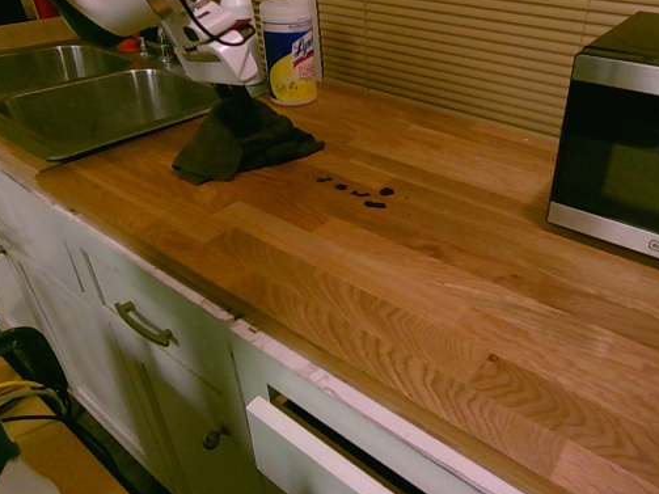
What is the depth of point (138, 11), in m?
0.667
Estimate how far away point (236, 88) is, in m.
0.835
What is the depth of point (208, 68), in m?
0.831
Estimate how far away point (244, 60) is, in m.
0.776
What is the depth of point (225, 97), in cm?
89.1
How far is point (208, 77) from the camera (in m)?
0.855
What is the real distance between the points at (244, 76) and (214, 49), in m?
0.056
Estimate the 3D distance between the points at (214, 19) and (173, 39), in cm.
8.4
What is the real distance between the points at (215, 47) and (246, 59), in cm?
4.8
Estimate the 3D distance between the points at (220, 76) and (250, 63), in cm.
6.8
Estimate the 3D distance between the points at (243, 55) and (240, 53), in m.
0.005
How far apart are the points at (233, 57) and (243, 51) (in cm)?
1.7
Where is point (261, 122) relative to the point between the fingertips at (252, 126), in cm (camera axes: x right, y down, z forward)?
2.1, -0.4, -2.1
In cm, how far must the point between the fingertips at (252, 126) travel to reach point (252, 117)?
4.0
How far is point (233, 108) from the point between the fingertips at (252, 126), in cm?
4.3
